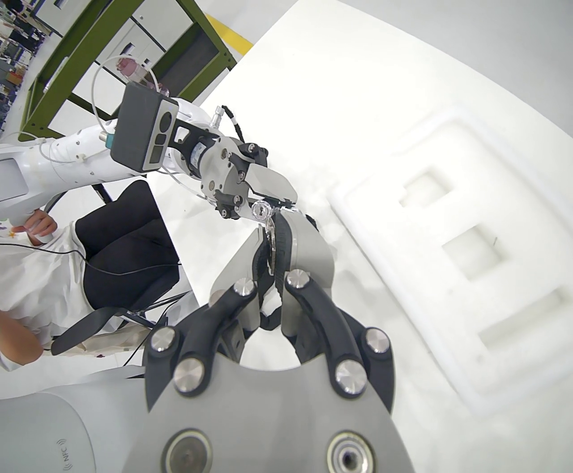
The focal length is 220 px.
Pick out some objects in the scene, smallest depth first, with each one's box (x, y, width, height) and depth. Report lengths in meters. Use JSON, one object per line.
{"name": "black chair", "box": [44, 184, 143, 171], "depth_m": 0.533}
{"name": "green metal workbench", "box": [21, 0, 215, 138], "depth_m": 0.924}

